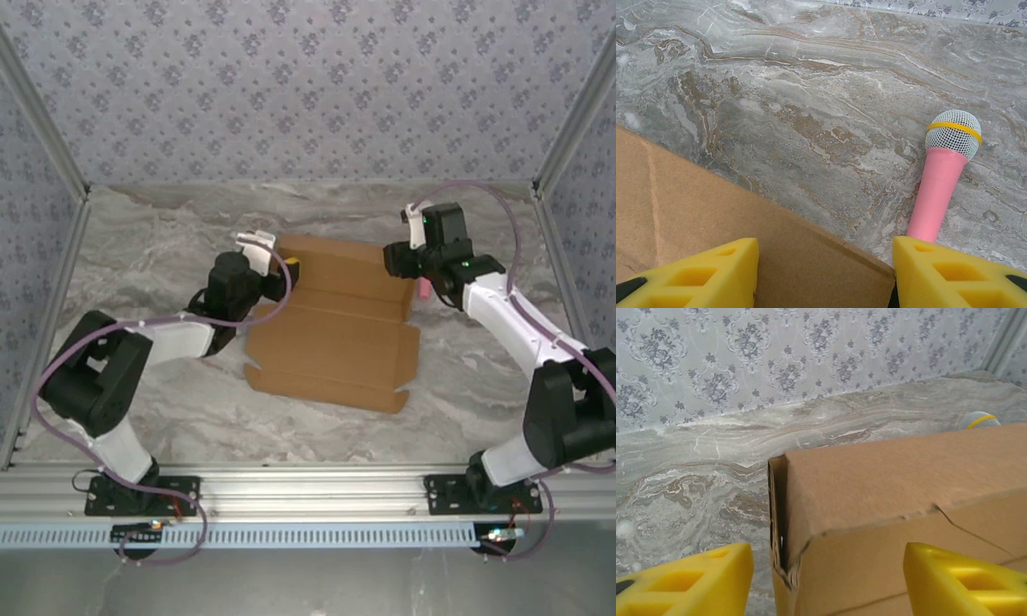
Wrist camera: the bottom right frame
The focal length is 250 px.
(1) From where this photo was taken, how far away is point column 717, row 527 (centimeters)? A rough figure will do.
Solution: approx. 25 cm
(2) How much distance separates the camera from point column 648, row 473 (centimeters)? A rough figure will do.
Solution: approx. 29 cm
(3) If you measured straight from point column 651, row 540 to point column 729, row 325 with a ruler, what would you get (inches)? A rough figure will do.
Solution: approx. 11 in
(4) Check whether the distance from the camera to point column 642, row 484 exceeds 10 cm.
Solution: yes
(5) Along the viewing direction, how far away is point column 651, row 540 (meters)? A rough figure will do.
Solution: approx. 0.24 m
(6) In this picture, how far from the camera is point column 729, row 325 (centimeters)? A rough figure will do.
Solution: approx. 34 cm
